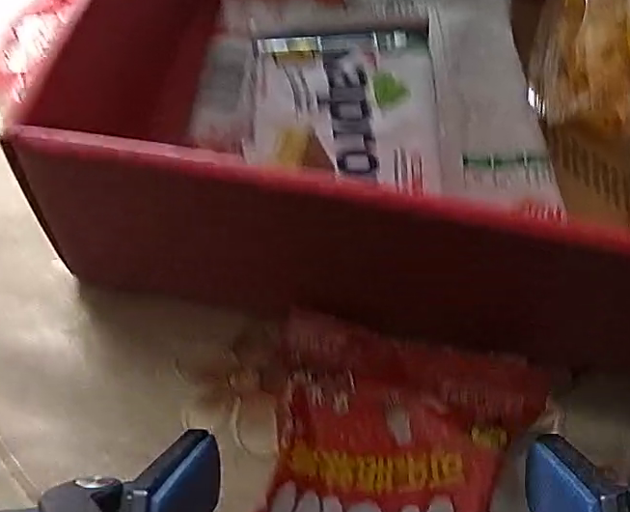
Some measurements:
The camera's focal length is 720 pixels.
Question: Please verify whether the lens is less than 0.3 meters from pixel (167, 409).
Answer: Yes.

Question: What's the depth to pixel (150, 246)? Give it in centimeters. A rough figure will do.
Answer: 19 centimeters.

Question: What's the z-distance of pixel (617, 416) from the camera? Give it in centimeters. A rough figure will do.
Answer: 20 centimeters.

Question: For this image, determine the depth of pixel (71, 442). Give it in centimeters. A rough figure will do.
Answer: 20 centimeters.

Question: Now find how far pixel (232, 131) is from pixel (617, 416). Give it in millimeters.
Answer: 154 millimeters.

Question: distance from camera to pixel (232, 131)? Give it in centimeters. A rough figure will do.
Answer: 24 centimeters.

